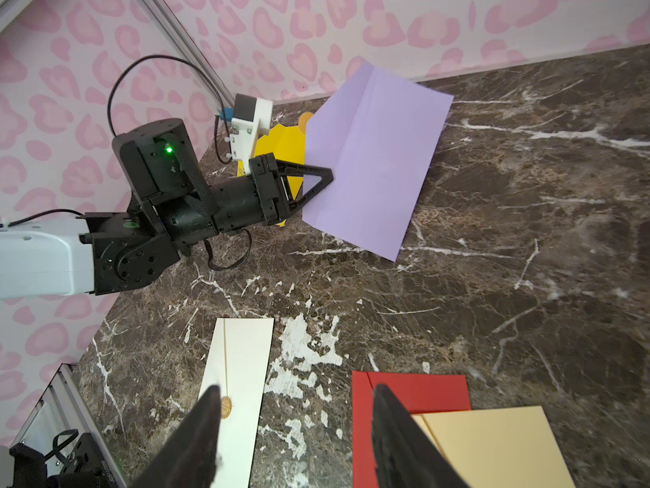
**Given the wrist camera frame, should the end effector be moved up or down to point directly at the lilac envelope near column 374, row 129?**
up

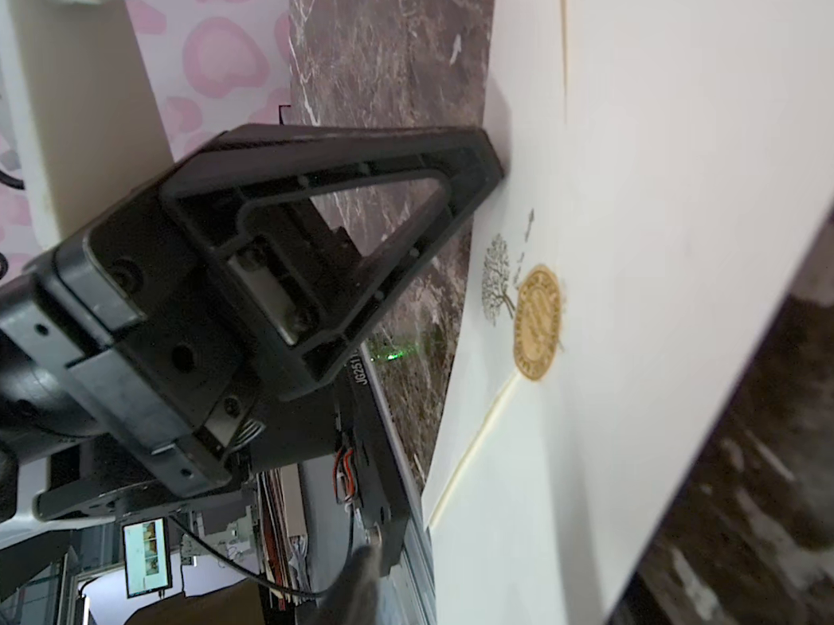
**Given the wrist camera frame, should the end effector be moved up or down to point directly at the gold seal?**
up

